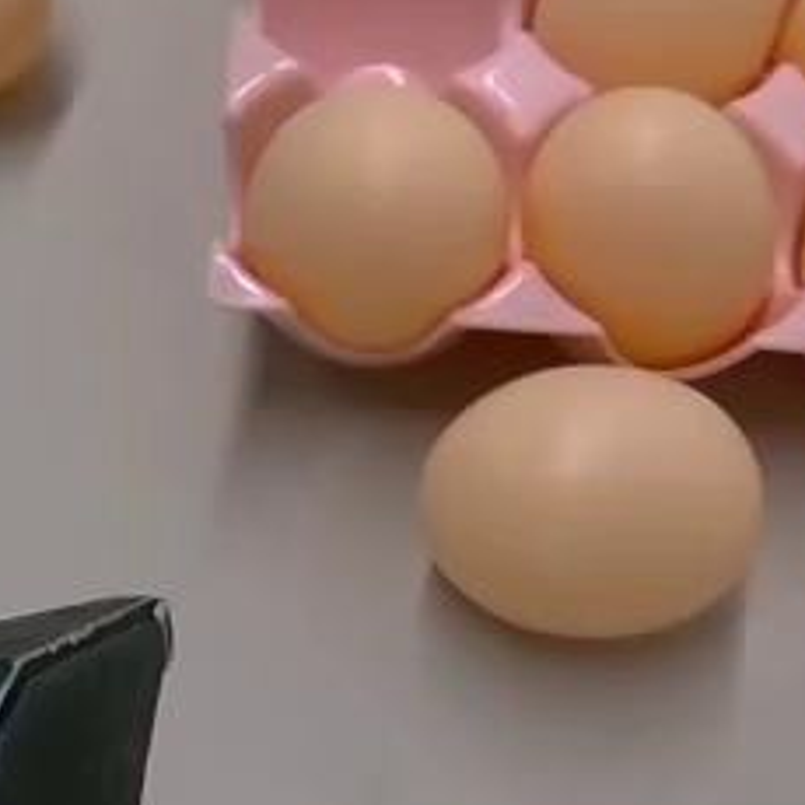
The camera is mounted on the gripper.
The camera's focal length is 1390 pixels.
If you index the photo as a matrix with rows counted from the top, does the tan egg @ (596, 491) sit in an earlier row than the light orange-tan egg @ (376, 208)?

No

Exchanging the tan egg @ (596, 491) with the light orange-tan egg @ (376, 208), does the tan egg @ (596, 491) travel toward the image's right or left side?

Left

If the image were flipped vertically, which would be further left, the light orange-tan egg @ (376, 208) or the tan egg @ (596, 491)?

The light orange-tan egg

